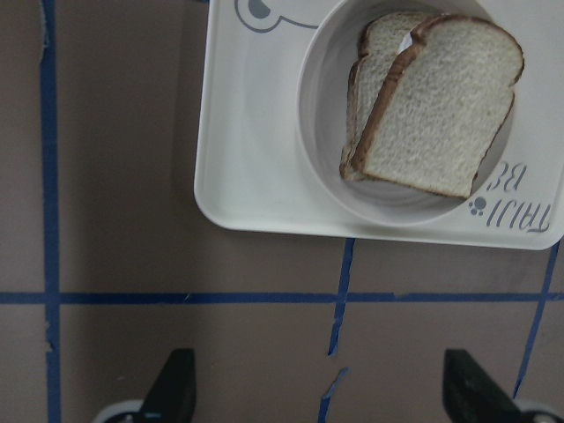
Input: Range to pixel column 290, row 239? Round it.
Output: 0.35 metres.
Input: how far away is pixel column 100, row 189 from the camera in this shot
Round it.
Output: 0.30 metres.
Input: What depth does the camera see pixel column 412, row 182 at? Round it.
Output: 0.33 metres.
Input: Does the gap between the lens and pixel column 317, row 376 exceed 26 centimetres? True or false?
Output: True.
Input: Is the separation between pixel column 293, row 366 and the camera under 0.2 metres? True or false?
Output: False.
